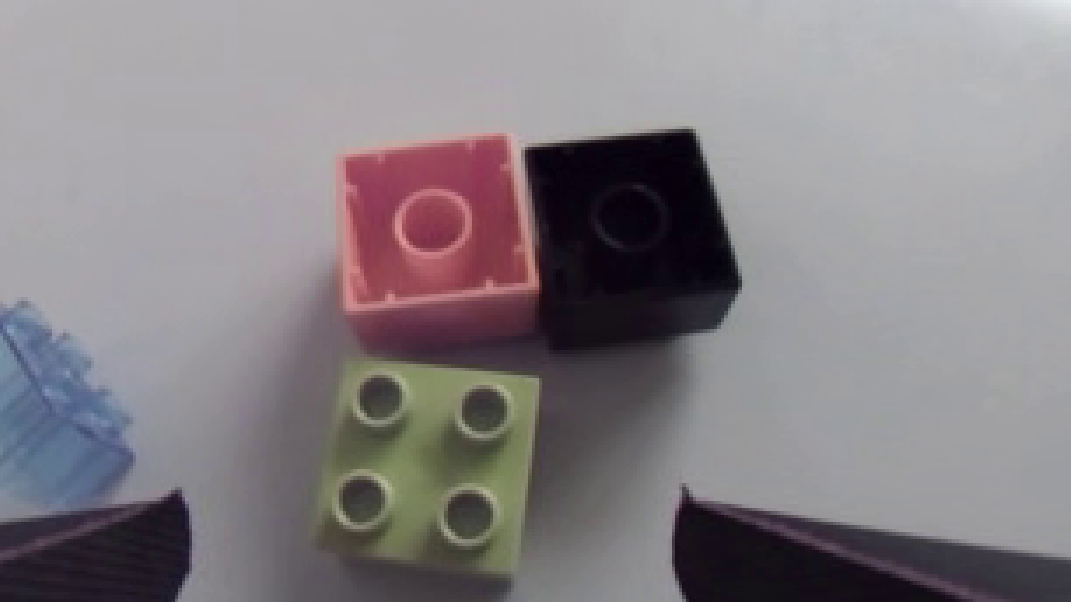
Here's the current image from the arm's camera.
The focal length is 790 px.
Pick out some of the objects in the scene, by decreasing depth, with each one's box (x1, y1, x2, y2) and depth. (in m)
1. pink toy block: [340, 136, 542, 350]; 0.139 m
2. black toy block: [525, 130, 742, 350]; 0.129 m
3. olive green toy block: [315, 357, 539, 581]; 0.119 m

